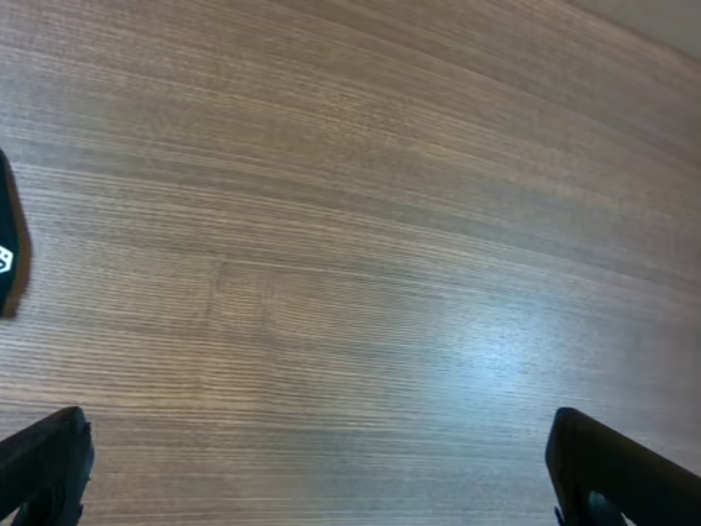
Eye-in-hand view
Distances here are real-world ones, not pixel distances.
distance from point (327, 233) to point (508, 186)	16.3 centimeters
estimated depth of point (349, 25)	35.1 centimeters
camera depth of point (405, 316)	35.1 centimeters
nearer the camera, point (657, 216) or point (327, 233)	point (327, 233)
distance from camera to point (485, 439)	37.0 centimeters
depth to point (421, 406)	35.1 centimeters
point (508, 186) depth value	39.5 centimeters
